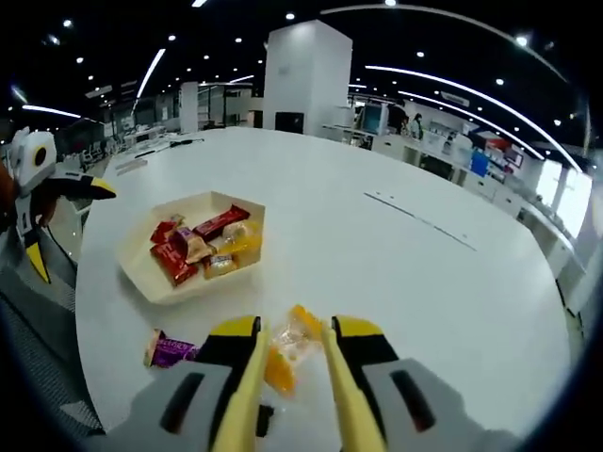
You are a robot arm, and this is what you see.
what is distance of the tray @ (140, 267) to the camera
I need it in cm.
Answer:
About 19.2 cm
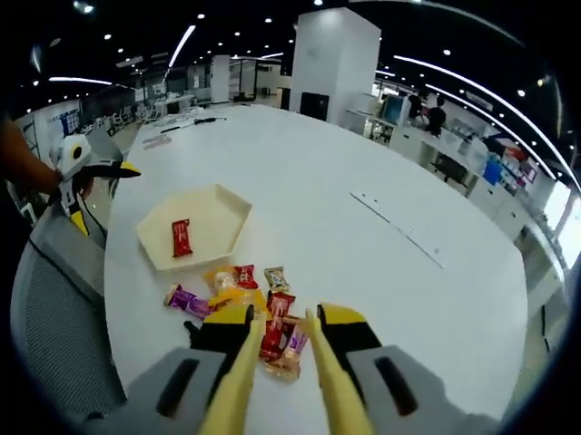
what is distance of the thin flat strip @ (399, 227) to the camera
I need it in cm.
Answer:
About 38.6 cm
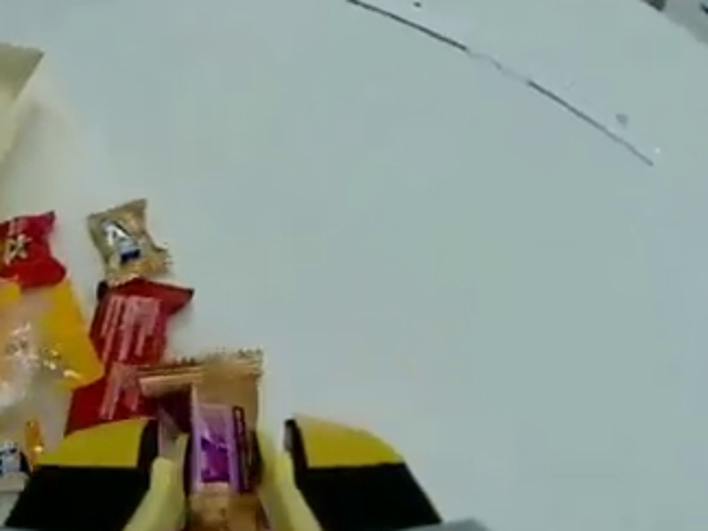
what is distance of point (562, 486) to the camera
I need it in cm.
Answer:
About 14.9 cm
